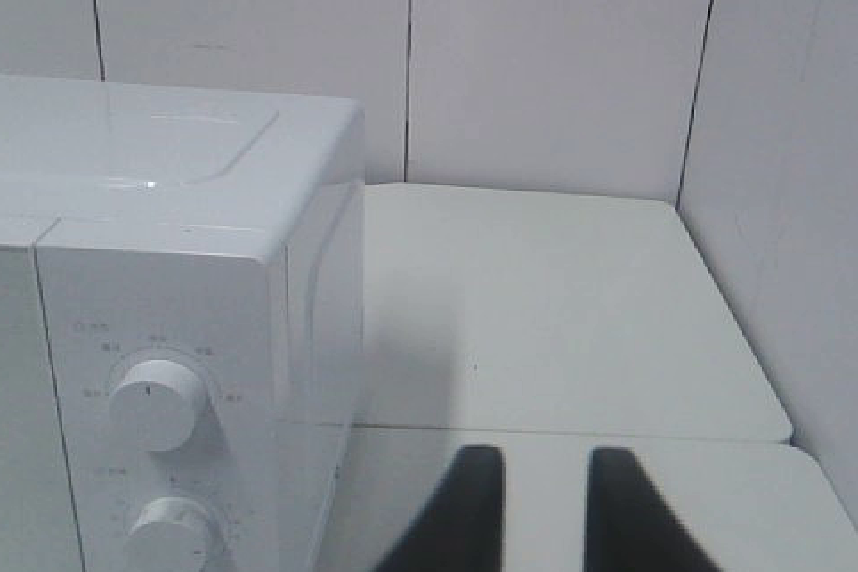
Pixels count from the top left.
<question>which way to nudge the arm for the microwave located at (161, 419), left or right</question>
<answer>left</answer>
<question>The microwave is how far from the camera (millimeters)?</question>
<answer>380 mm</answer>
